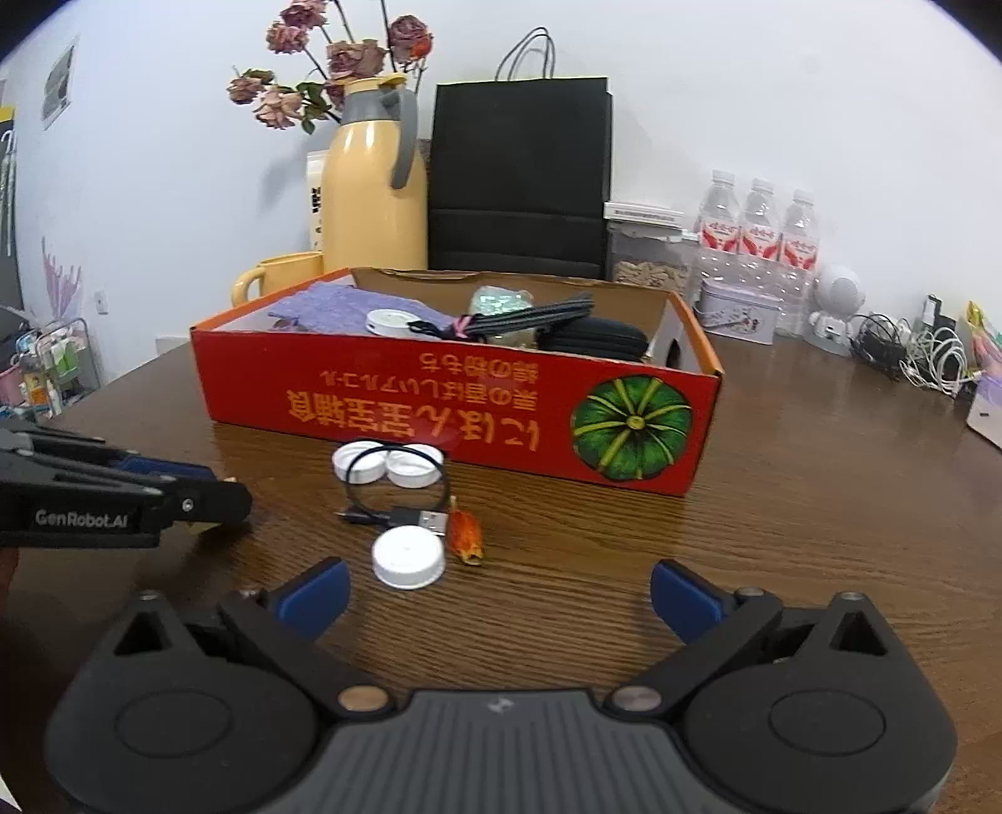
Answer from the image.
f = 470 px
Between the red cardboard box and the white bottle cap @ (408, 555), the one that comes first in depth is the white bottle cap.
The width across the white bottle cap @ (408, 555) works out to one inch.
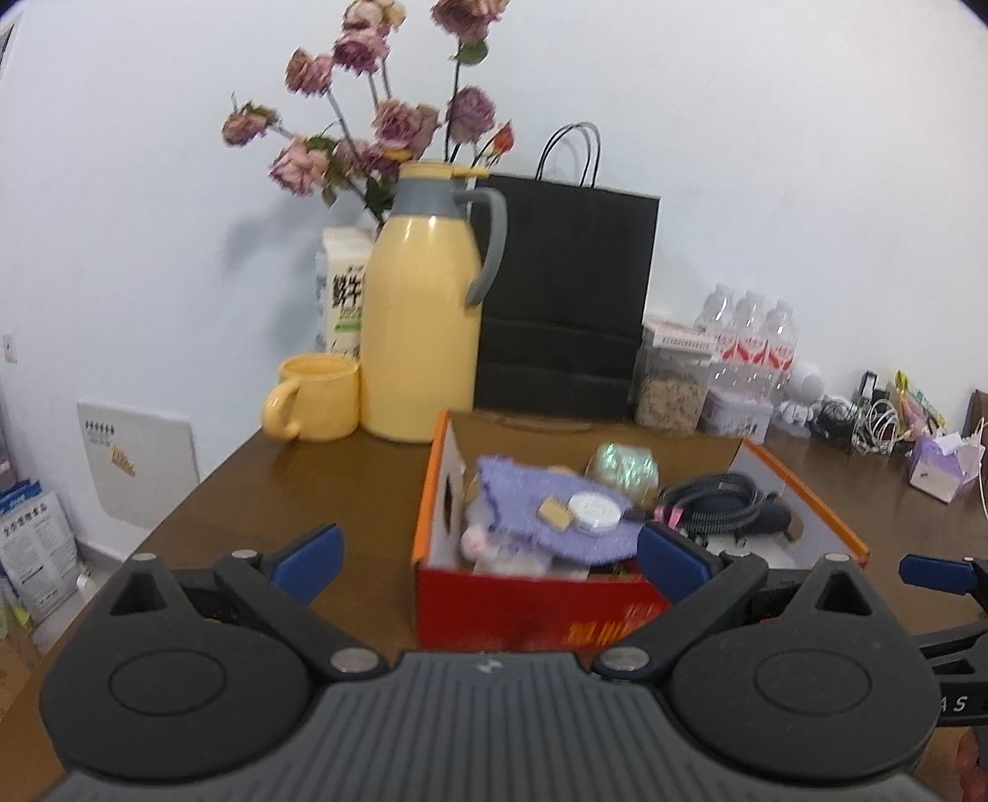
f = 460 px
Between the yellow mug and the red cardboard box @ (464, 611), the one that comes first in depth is the red cardboard box.
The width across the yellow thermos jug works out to five inches.
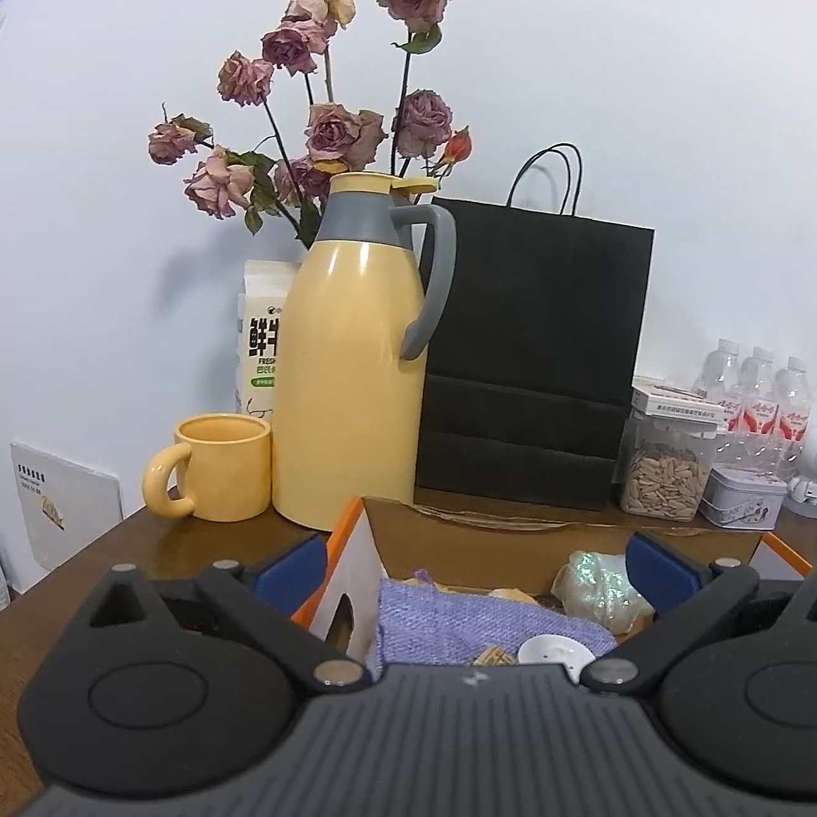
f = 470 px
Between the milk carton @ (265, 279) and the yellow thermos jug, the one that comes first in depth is the yellow thermos jug.
